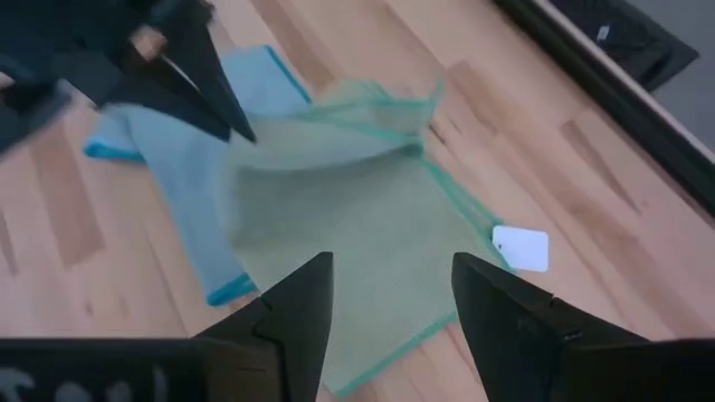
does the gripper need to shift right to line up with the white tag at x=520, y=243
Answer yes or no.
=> Yes.
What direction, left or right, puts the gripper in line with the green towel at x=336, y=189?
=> Left.
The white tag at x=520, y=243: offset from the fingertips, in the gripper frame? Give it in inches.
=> Right: 5.2 inches, down: 3.5 inches, forward: 7.5 inches.
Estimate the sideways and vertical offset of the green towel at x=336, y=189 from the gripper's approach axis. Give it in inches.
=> Left: 1.3 inches, down: 2.2 inches.
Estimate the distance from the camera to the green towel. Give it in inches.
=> Roughly 14.0 inches.
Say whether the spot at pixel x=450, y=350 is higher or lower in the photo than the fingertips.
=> Lower.
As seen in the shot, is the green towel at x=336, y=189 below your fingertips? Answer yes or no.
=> No.
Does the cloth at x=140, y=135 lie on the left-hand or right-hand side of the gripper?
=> Left.
